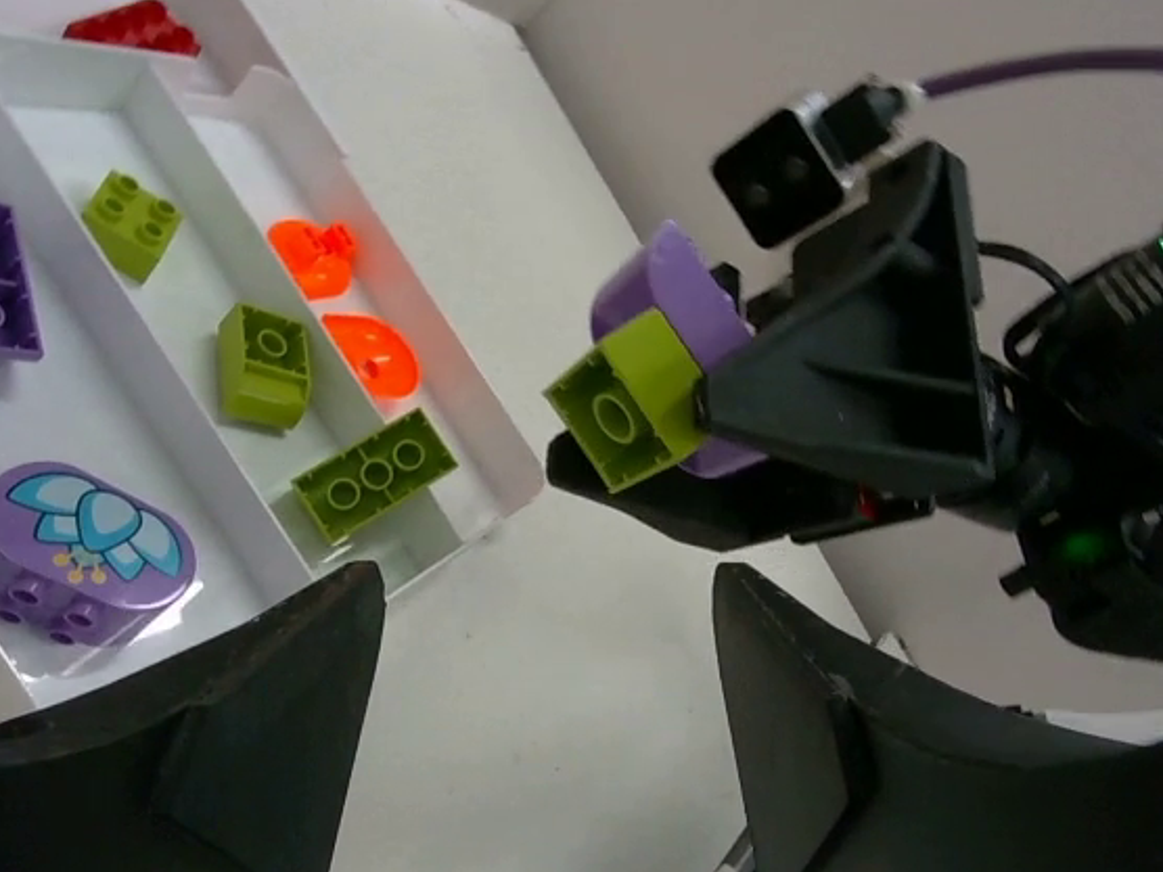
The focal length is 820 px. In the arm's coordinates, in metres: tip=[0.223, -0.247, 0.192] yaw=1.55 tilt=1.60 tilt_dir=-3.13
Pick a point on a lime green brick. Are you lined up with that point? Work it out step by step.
Lime green brick: at (624, 400)
Going straight down, the gripper lands at: (155, 841)
Offset right in the image ≈ 0.017 m
Offset up in the image ≈ 0.059 m
Image right, in the arm's axes = (cos(yaw), sin(yaw)) = (cos(1.55), sin(1.55)) = (0.021, 1.000)
Image up, in the arm's axes = (-sin(yaw), cos(yaw)) = (-1.000, 0.021)
Move = offset right * image right + offset up * image up = 0.017 * (0.021, 1.000) + 0.059 * (-1.000, 0.021) = (-0.059, 0.018) m
Goal = tip + move = (0.223, -0.247) + (-0.059, 0.018) = (0.164, -0.229) m
Distance to move = sqrt((-0.059)^2 + 0.018^2) = 0.062 m
Lined up (within 0.02 m)? 0.062 >= 0.02, so no
